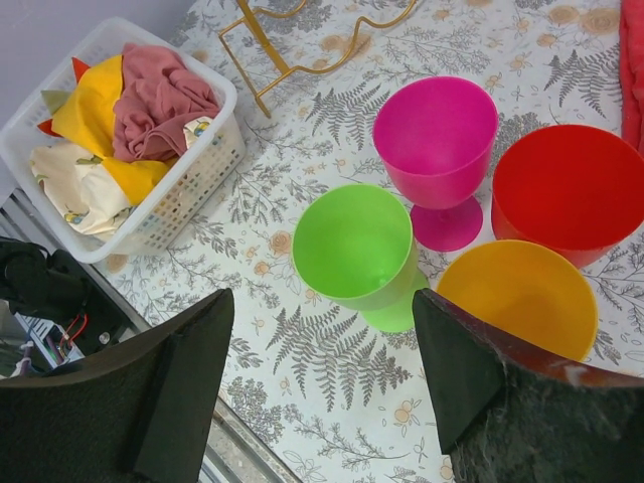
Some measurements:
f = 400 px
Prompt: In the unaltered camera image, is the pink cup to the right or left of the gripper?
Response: right

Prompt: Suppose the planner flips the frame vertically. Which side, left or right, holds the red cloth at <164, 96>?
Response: left

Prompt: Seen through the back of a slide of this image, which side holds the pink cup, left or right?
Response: left

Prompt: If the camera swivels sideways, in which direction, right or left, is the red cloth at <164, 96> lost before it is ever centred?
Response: right

